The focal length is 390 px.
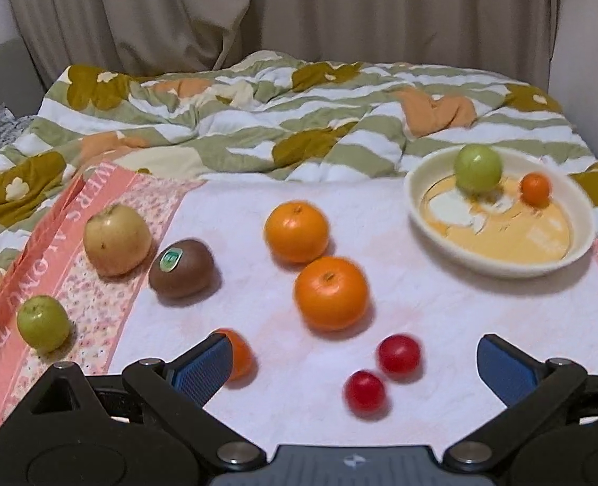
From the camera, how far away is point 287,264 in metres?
0.370

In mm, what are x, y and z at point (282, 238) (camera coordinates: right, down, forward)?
(-15, -4, 348)

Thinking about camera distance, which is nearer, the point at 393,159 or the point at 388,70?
the point at 393,159

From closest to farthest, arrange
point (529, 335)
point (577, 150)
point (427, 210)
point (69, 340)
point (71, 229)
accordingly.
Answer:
point (529, 335), point (69, 340), point (427, 210), point (71, 229), point (577, 150)

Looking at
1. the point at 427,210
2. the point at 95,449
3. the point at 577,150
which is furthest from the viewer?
the point at 577,150

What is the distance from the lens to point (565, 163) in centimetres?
73.9

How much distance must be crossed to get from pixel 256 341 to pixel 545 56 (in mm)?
1470

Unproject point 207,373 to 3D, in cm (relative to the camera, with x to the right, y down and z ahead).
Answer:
(-2.8, 3.8, 11.2)

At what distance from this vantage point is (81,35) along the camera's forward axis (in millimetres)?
1319

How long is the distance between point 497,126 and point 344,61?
2.585 ft

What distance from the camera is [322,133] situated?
2.864ft

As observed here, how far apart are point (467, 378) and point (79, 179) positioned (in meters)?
0.534

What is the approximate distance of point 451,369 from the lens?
10.55 inches

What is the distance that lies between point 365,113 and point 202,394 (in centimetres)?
94.4

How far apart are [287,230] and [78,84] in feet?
3.677

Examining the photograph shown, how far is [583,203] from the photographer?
13.30 inches

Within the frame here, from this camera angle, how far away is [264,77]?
1.171 metres

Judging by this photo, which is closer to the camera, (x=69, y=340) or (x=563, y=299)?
(x=563, y=299)

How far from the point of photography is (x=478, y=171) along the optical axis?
38.0 cm

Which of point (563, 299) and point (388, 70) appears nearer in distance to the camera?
point (563, 299)

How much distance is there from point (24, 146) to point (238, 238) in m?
1.022

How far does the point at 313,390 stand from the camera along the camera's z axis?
0.898ft

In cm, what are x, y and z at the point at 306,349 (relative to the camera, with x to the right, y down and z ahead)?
(0.4, 8.2, 30.1)
